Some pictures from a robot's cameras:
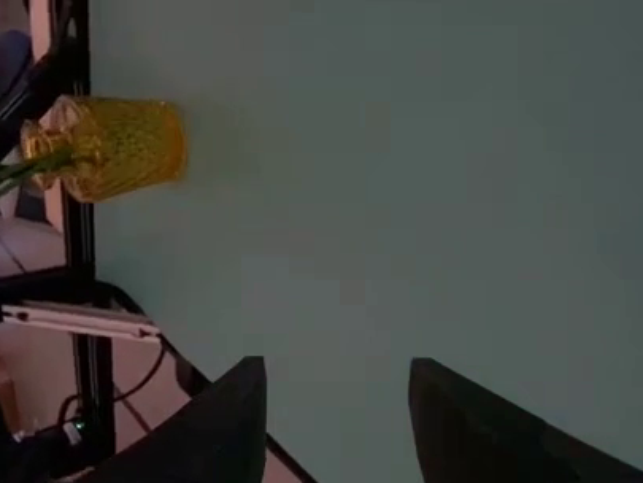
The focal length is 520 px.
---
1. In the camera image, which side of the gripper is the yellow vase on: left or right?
left
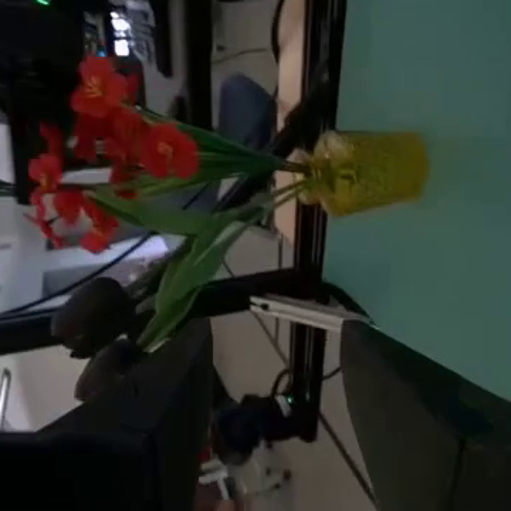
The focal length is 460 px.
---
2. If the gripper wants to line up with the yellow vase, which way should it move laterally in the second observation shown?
right
